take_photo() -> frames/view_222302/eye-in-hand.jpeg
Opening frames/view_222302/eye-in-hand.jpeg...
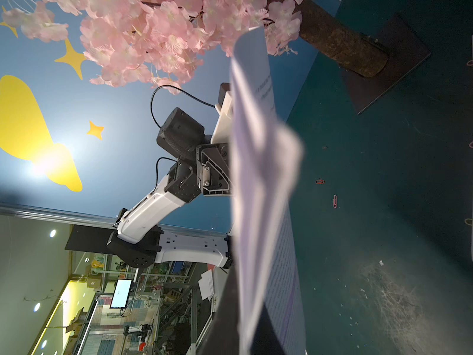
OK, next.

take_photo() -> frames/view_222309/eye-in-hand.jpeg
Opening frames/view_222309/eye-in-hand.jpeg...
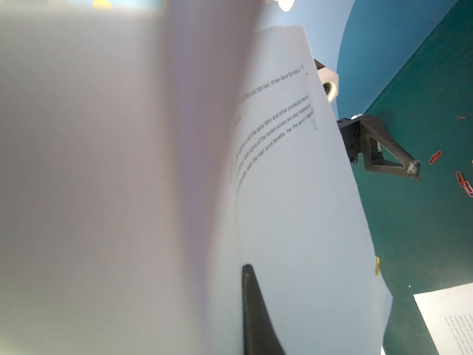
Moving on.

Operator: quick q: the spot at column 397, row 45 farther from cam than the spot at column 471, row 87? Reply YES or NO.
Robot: YES
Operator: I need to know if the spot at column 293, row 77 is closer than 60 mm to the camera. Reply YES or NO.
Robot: NO
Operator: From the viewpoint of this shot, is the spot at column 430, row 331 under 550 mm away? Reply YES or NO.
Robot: YES
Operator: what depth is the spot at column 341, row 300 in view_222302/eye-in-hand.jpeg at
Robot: about 404 mm
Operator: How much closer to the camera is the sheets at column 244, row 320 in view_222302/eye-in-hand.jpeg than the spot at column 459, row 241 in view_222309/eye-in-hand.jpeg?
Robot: 270 mm
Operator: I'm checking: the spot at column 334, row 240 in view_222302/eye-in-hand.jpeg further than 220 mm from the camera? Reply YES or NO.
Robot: YES
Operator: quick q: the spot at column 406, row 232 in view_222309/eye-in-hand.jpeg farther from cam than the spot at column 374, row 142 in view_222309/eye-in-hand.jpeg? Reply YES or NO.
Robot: YES
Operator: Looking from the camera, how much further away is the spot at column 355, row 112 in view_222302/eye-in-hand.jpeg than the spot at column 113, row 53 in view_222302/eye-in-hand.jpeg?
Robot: about 166 mm
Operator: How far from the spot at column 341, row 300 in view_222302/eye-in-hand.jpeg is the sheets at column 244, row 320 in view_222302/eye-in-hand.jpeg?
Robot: about 435 mm
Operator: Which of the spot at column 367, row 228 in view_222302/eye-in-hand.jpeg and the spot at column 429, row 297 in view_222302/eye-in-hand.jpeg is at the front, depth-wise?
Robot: the spot at column 429, row 297 in view_222302/eye-in-hand.jpeg
